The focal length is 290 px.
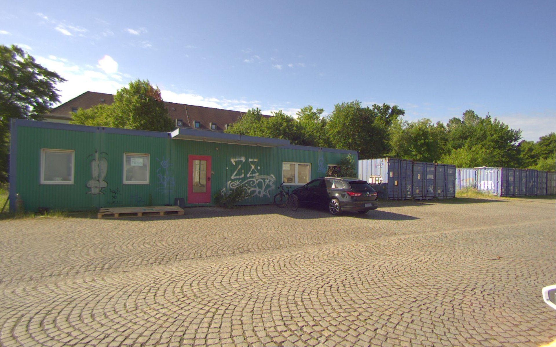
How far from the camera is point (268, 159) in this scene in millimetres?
14179

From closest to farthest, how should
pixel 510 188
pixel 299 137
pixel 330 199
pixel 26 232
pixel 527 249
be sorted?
pixel 527 249, pixel 26 232, pixel 330 199, pixel 510 188, pixel 299 137

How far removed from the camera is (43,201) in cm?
964

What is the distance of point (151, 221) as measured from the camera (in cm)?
848

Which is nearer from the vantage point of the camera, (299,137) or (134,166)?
(134,166)

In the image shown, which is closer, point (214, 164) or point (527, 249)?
point (527, 249)

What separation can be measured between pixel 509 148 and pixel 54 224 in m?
79.5

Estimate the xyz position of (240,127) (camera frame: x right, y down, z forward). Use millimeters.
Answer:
(-7698, -9083, 55795)

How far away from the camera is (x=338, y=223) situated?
917cm

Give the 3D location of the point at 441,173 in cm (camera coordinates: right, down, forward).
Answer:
(1207, -17, 2129)

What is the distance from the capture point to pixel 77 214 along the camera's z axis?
9259 mm

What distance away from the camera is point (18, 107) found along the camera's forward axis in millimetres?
27238

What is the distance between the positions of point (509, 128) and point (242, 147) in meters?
72.6

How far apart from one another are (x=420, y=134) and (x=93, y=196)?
55.4 meters

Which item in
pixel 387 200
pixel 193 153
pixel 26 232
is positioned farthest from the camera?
pixel 387 200

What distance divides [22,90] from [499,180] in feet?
149

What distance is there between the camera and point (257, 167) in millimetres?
13908

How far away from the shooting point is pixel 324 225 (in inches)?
350

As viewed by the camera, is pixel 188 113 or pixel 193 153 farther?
pixel 188 113

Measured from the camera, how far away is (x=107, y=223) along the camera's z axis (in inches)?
318

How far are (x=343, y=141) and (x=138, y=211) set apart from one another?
37.7m

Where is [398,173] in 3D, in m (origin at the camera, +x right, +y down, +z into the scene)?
(7.82, -0.14, 18.83)

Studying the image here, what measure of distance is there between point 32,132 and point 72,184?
2.01 metres
